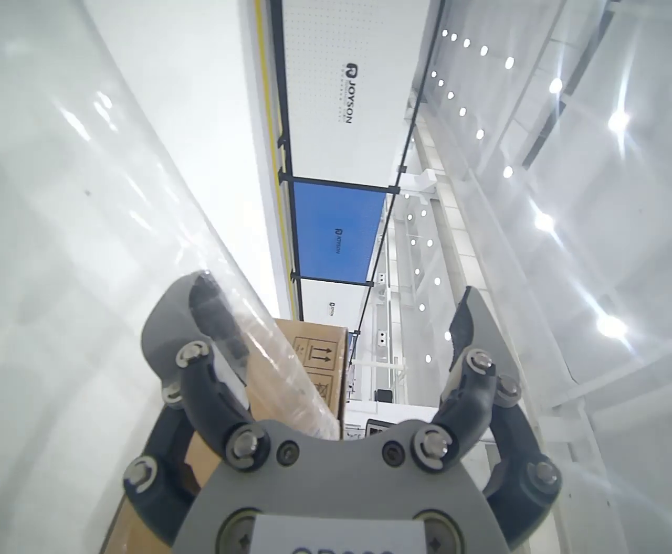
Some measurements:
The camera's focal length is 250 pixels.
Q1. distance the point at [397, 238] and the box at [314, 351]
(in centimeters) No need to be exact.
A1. About 781 cm apart.

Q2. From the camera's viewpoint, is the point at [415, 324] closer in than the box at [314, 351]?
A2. No

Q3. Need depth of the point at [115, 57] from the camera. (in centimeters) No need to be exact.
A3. 14 cm from the camera.

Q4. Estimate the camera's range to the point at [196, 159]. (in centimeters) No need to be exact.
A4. Roughly 23 cm from the viewpoint.

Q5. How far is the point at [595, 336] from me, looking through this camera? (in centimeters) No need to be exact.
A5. Its depth is about 372 cm.

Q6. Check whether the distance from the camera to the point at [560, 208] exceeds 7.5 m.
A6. No

